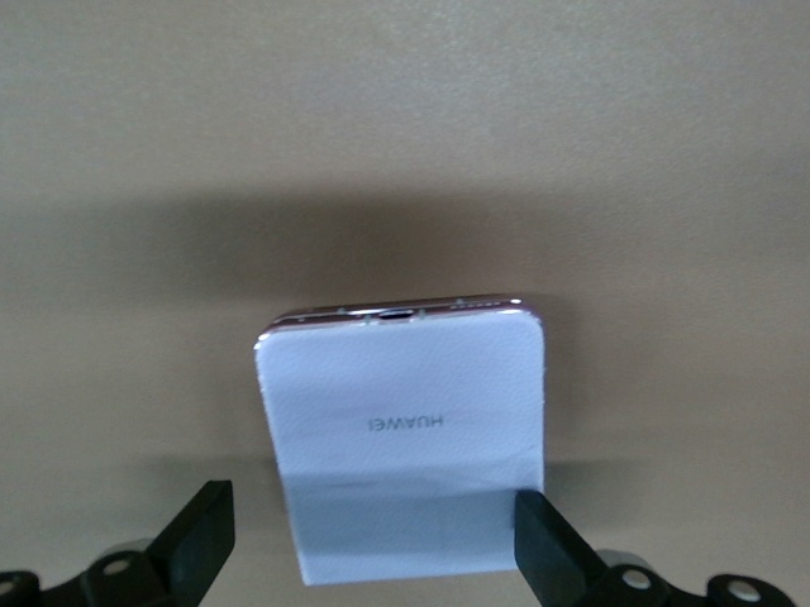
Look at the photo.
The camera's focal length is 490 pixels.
estimated depth of the slim phone (mm) = 127
breadth of the slim phone (mm) = 71
